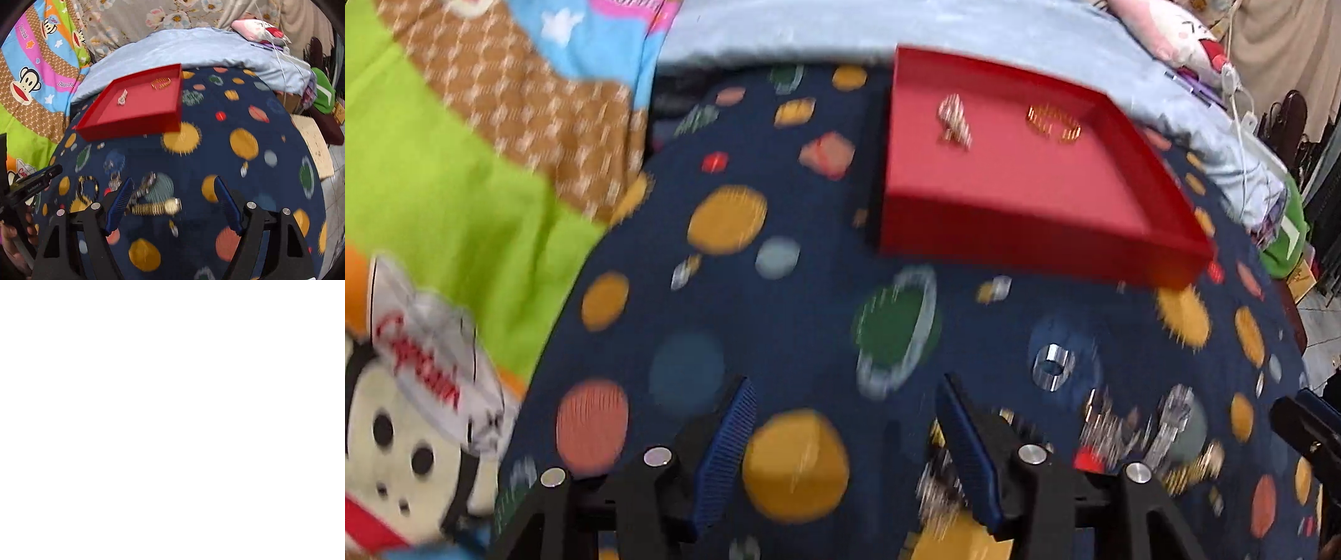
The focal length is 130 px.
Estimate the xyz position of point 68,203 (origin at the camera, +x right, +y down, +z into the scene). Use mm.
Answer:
(-214, 121, 191)

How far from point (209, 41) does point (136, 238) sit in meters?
0.90

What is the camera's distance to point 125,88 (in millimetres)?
410

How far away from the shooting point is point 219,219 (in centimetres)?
14.1

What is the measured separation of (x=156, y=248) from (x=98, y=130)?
23.9cm

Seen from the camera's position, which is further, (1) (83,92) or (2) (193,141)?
(1) (83,92)

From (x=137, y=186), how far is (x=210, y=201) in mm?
111

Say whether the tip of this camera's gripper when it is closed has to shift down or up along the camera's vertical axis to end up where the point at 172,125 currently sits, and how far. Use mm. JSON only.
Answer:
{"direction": "up", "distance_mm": 68}

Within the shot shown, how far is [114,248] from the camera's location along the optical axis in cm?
13.6

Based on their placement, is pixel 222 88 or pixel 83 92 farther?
pixel 83 92

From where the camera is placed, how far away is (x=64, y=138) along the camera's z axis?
1.118 feet

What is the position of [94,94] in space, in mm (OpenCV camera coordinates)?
(-326, -209, 461)

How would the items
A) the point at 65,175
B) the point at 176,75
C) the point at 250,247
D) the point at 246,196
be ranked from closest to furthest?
the point at 250,247, the point at 246,196, the point at 65,175, the point at 176,75

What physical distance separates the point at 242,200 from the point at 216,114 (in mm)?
200

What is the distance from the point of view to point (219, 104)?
0.866ft

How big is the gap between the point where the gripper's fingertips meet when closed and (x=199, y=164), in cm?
7.4

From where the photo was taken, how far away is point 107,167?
228 millimetres

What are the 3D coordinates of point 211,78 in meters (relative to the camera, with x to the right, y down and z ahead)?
(0.110, -0.192, 0.337)

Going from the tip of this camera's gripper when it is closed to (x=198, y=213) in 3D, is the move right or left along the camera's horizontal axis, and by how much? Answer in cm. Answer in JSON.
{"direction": "right", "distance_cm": 3.1}

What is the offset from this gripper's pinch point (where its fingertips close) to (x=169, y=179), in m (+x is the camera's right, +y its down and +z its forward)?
(-0.006, 0.013, 0.061)

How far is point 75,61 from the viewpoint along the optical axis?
55.8cm

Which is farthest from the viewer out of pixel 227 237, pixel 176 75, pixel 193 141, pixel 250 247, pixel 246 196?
pixel 176 75

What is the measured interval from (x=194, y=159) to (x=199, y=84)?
0.23m

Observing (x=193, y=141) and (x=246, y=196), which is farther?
(x=193, y=141)

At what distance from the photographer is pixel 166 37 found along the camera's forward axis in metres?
0.78

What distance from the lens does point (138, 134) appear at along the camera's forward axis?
248 millimetres

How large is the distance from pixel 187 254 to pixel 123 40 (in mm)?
1373
